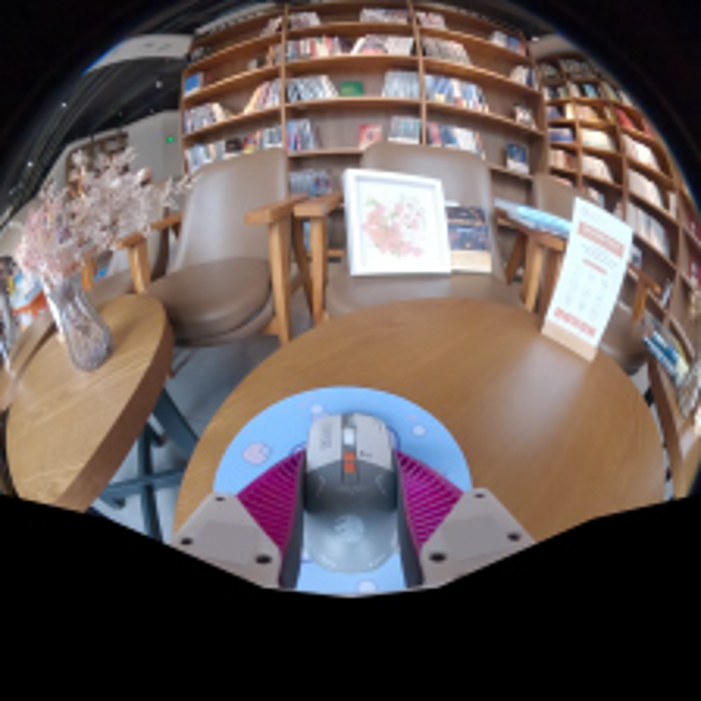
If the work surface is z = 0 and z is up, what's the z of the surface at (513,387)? About 0 mm.
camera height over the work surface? About 199 mm.
